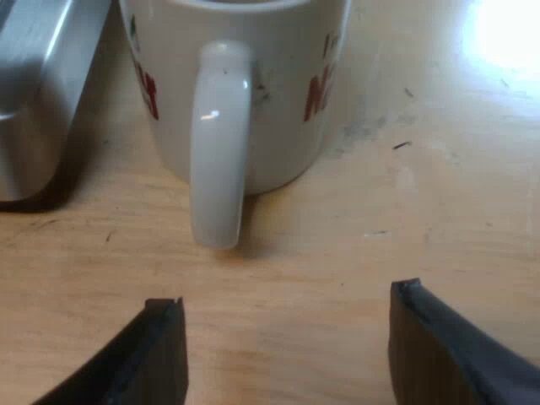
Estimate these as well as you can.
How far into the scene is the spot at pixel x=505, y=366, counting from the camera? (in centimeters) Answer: Approximately 7.8 centimeters
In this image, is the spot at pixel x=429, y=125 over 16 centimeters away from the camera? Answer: Yes
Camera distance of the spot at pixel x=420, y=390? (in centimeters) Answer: Approximately 10.0 centimeters
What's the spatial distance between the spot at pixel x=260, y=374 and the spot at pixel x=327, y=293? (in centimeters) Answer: Approximately 4.3 centimeters
